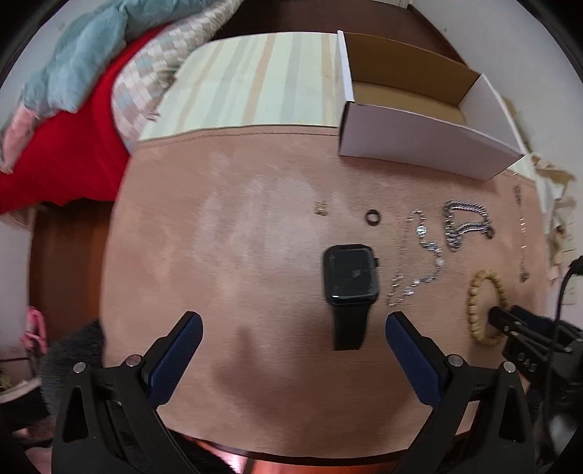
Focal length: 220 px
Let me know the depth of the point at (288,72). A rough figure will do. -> 8 inches
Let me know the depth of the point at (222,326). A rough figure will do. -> 7 inches
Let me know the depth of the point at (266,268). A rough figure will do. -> 7 inches
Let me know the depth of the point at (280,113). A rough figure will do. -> 8 inches
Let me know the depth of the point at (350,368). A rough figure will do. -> 6 inches
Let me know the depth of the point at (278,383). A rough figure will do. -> 6 inches
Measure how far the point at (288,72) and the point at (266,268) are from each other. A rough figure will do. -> 9 inches
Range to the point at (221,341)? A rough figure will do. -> 7 inches
